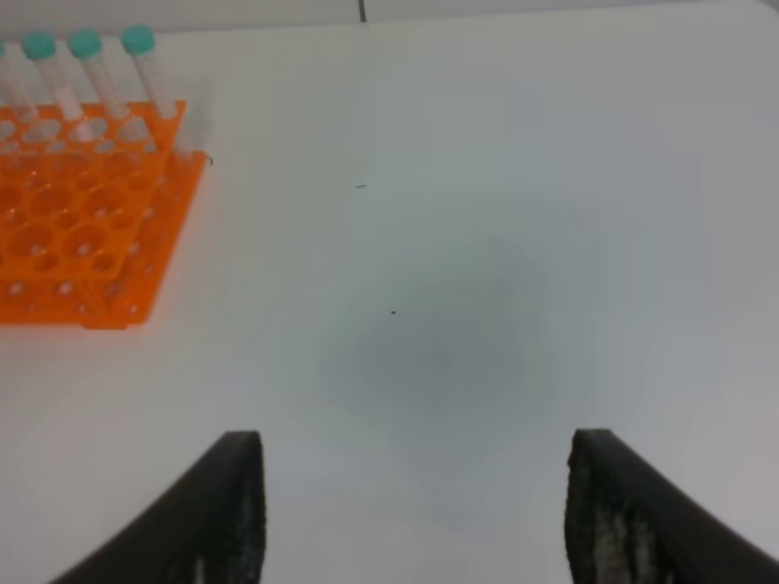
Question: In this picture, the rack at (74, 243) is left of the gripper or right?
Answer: left

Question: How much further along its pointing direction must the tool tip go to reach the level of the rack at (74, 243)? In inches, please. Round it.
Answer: 13 inches

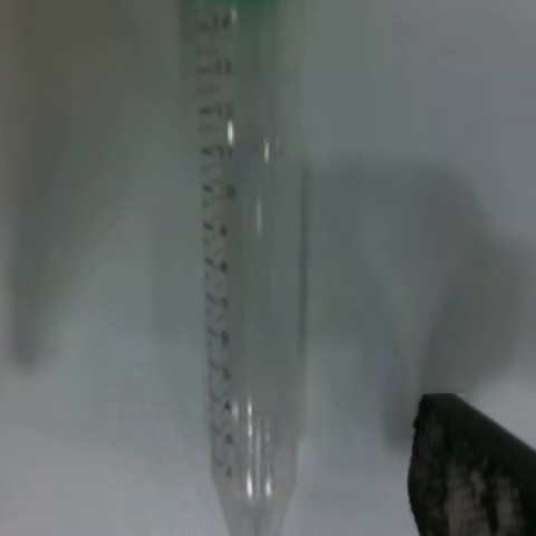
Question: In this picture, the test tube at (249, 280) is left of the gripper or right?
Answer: right

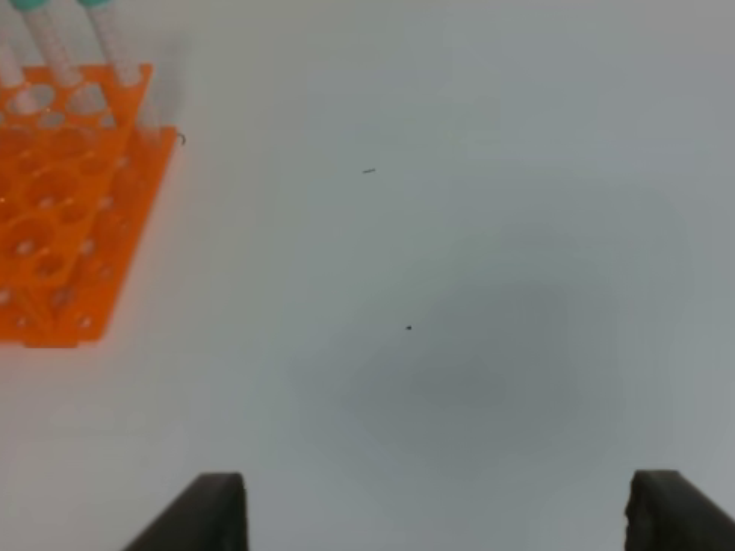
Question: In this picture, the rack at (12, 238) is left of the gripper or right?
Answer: left

